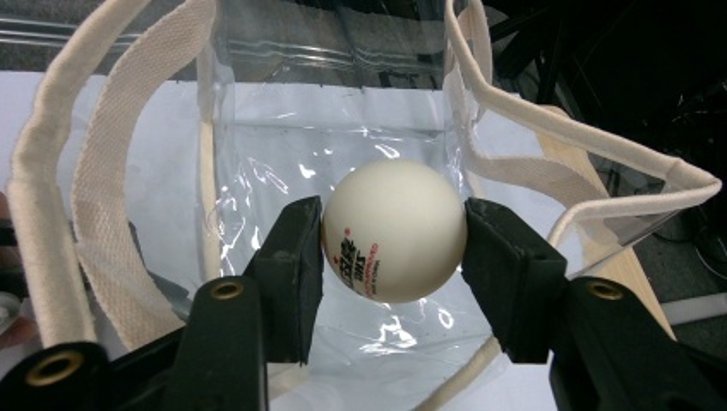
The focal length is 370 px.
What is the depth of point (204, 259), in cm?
27.0
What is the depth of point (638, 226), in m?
0.180
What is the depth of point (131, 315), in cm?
11.8
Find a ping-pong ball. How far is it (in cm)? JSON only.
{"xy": [395, 225], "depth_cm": 8.4}
